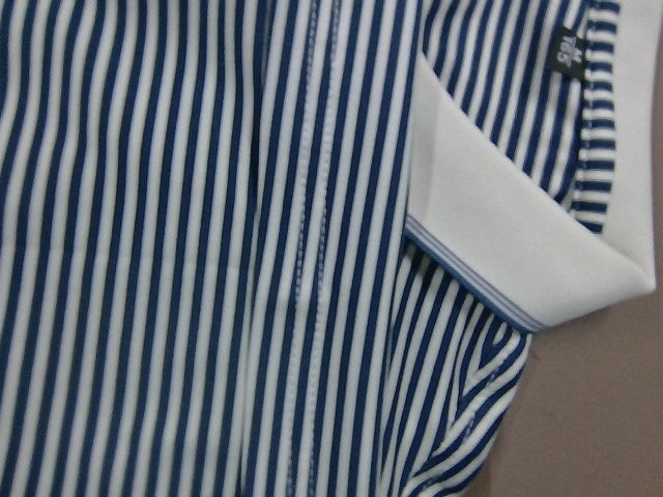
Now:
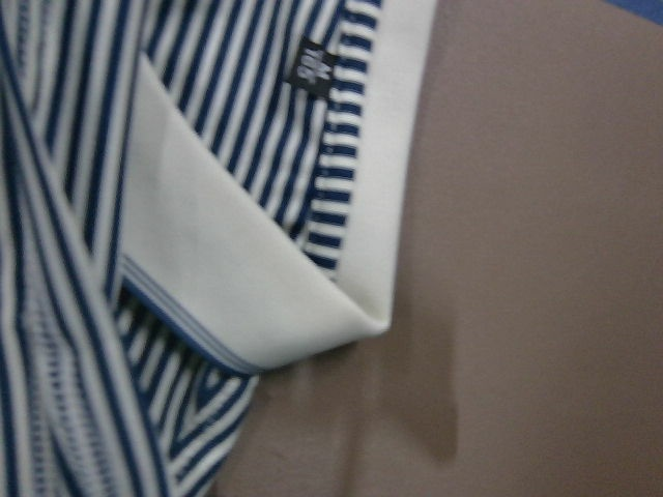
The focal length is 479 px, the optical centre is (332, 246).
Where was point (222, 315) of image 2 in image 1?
[509, 276]
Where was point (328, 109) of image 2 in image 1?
[584, 88]
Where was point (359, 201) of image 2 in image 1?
[620, 169]
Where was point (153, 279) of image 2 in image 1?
[447, 245]
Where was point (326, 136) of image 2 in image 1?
[585, 112]
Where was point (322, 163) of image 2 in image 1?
[584, 136]
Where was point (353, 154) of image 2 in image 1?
[612, 126]
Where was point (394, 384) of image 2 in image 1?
[651, 347]
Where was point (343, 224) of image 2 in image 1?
[609, 190]
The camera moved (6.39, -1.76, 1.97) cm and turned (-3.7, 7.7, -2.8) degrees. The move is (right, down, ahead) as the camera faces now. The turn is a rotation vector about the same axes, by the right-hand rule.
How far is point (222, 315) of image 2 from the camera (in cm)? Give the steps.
Match in image 1: (509, 276)
Lens distortion: small
Without the rotation = (509, 276) rotated by (3.7, -7.7, 2.8) degrees = (438, 251)
Parallax in x = 438 - 222 = 216 px
Pixels from centre = 438 - 332 = 106 px
Depth = (focal length · move right - pixels from centre · move ahead) / parallax = (479 · 6.39 - 106 · 1.97) / 216 = (3060.81 - 208.82) / 216 = 2851.99 / 216 = 13.2 cm
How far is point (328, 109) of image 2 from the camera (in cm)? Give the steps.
Match in image 1: (584, 88)
Lens distortion: small
Without the rotation = (584, 88) rotated by (3.7, -7.7, 2.8) degrees = (519, 74)
Parallax in x = 519 - 328 = 191 px
Pixels from centre = 519 - 332 = 187 px
Depth = (focal length · move right - pixels from centre · move ahead) / parallax = (479 · 6.39 - 187 · 1.97) / 191 = (3060.81 - 368.39) / 191 = 2692.42 / 191 = 14.1 cm
